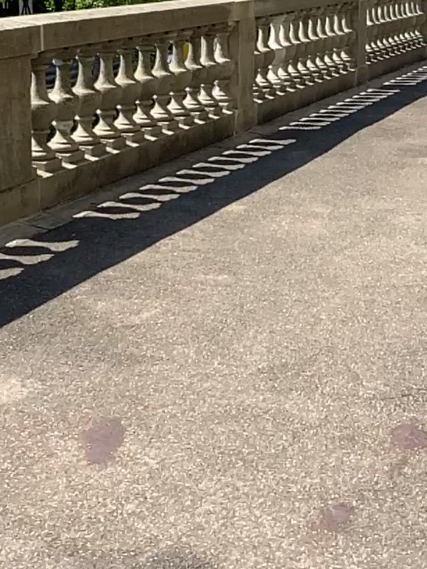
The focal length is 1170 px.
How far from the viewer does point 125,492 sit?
3350mm

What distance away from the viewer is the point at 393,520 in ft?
10.3

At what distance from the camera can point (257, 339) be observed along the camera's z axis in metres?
4.60

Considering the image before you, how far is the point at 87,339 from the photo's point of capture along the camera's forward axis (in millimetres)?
4660

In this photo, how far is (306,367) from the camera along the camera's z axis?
427 centimetres

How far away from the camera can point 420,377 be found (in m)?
4.12
